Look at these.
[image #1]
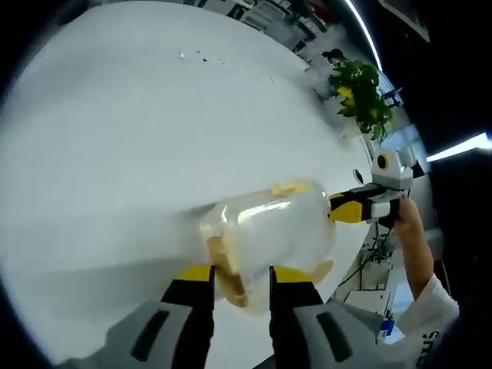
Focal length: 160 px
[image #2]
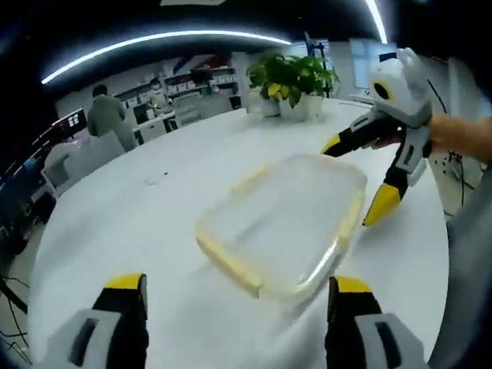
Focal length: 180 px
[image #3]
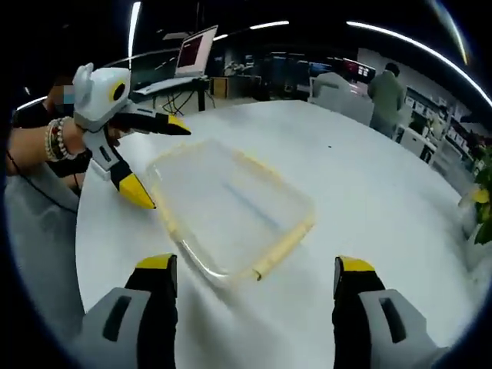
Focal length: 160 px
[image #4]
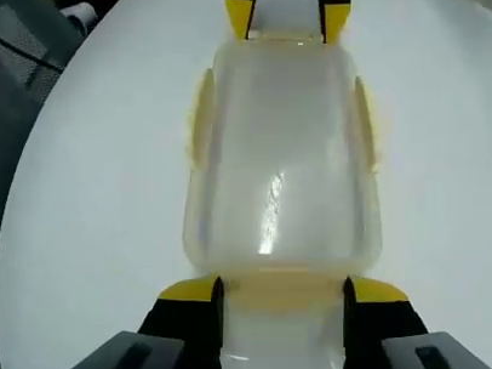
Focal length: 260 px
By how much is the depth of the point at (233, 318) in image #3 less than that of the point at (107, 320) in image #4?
1.1 in

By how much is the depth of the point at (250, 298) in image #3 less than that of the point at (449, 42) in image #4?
2.8 in

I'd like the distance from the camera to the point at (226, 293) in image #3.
5.2 in

